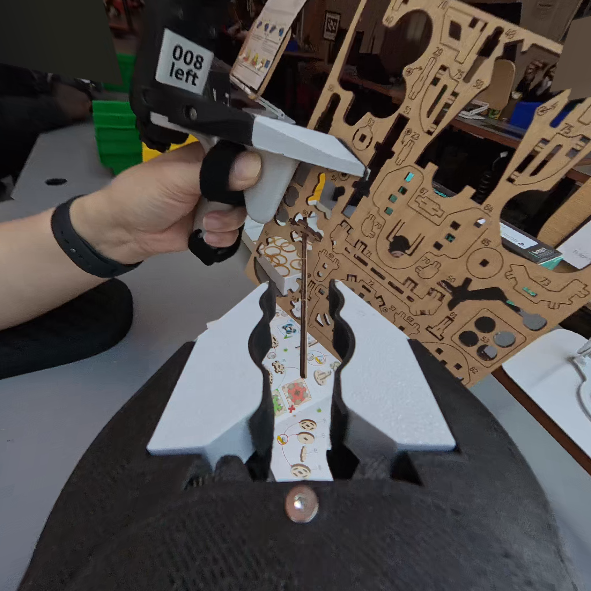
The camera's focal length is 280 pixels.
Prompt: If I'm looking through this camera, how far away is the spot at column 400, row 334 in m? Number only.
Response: 0.095

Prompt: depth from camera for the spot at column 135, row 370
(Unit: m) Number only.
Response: 0.300

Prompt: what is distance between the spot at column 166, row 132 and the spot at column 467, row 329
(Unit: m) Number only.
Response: 0.253

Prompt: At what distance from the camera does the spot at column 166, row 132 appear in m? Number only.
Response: 0.229

